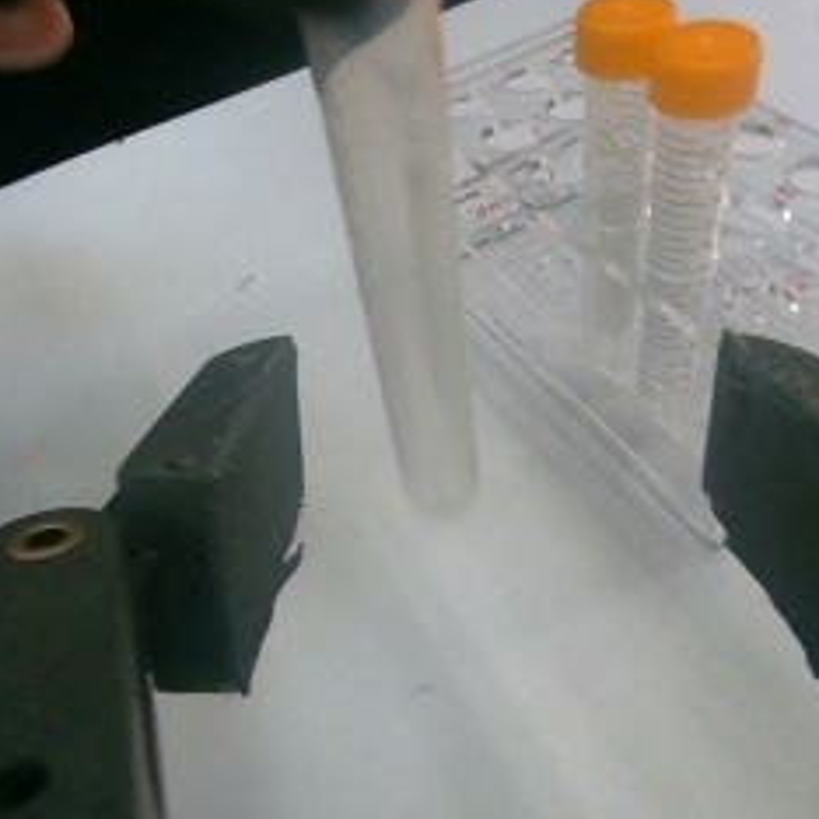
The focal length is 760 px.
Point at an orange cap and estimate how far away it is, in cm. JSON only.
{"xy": [624, 22], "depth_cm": 15.1}
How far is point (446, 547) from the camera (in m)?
0.22
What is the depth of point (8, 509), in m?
0.24
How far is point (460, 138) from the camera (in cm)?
22.7
